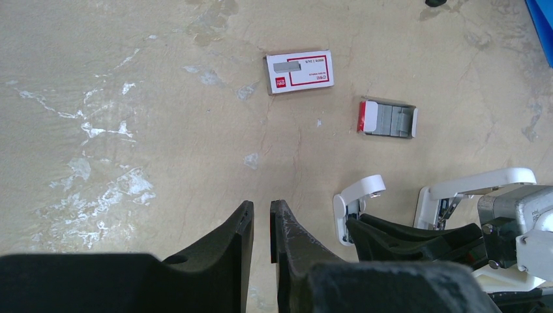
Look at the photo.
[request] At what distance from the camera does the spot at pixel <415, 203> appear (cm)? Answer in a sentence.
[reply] The distance from the camera to the spot at pixel <415, 203> is 36.1 cm.
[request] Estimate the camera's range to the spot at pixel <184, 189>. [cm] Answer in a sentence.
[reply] From the lens, the spot at pixel <184, 189> is about 27.5 cm away.
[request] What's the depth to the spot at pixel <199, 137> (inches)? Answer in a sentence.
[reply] Seen from the camera, the spot at pixel <199, 137> lies at a depth of 10.8 in.
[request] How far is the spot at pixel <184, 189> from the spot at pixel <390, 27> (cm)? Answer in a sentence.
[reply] The straight-line distance between the spot at pixel <184, 189> and the spot at pixel <390, 27> is 29.3 cm.
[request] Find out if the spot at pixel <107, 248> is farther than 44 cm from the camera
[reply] Nope.
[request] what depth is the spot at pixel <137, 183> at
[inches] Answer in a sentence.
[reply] Seen from the camera, the spot at pixel <137, 183> lies at a depth of 10.3 in.
